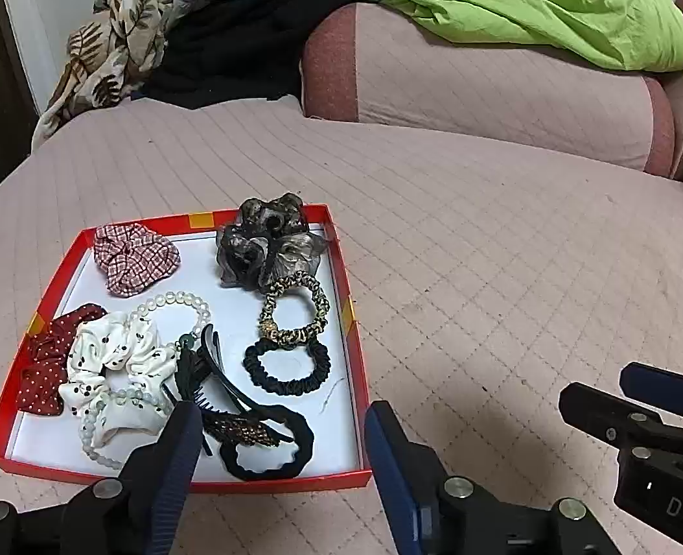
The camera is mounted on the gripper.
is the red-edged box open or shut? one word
Open

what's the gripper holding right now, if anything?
The gripper isn't holding anything.

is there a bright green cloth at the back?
Yes, a bright green cloth is lying on top of the pink cushion at the back.

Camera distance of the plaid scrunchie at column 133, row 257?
314 mm

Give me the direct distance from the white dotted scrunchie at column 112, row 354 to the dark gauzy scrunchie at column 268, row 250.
146 mm

